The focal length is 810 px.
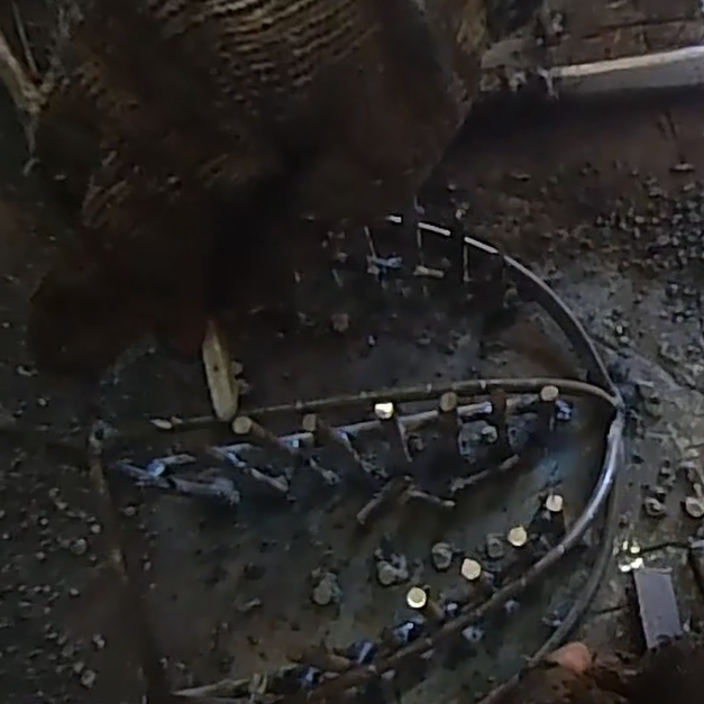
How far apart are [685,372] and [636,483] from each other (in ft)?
0.178

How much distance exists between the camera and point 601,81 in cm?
37.3

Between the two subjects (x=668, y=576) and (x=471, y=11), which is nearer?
(x=471, y=11)

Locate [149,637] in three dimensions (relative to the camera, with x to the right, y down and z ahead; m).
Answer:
(-0.083, 0.119, 0.335)

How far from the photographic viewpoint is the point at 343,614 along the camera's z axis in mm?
325

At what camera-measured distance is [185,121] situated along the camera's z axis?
0.178 metres

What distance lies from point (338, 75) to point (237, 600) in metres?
0.226

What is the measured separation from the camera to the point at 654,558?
31.6 cm

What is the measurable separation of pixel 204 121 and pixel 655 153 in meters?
0.265

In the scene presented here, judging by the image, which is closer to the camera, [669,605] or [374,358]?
[669,605]

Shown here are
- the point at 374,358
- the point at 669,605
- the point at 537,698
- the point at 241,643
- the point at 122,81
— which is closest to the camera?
the point at 122,81

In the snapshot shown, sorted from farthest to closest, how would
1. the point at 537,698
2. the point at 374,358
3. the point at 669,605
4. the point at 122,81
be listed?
1. the point at 374,358
2. the point at 669,605
3. the point at 537,698
4. the point at 122,81

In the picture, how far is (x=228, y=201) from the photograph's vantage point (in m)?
0.188

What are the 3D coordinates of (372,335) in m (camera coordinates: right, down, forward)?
(0.010, -0.007, 0.364)

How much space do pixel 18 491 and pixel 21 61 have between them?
0.683 ft

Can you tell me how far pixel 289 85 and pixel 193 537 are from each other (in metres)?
0.220

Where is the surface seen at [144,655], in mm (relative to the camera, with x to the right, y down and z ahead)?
(-85, 126, 333)

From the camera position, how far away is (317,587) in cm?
33.1

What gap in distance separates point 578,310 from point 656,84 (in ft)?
0.362

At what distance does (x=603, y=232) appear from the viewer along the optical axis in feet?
1.206

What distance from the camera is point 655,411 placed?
0.337 meters

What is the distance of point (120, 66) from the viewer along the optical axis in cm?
18.1

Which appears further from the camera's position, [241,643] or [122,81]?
[241,643]
